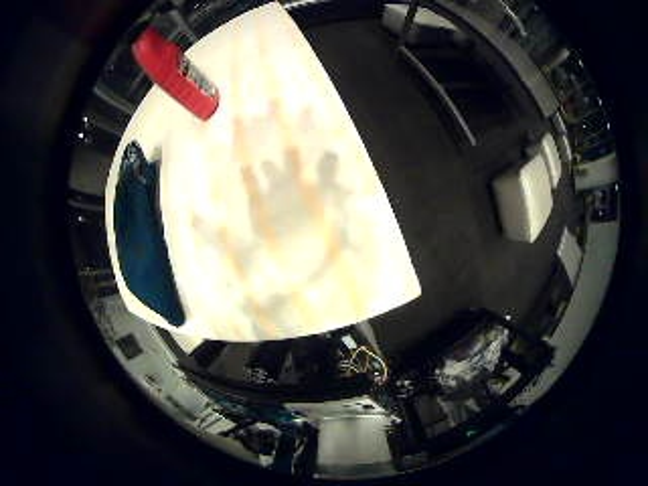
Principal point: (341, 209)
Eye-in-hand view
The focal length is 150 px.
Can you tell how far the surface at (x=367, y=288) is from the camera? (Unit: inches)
6.4 inches

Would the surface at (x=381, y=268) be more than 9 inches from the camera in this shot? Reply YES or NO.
NO

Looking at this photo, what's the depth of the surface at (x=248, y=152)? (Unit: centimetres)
17.3 centimetres

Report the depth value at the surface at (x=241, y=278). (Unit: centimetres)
16.0 centimetres

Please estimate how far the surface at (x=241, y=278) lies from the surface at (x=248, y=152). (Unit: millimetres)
163 millimetres

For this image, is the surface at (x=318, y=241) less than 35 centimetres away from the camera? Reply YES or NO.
YES

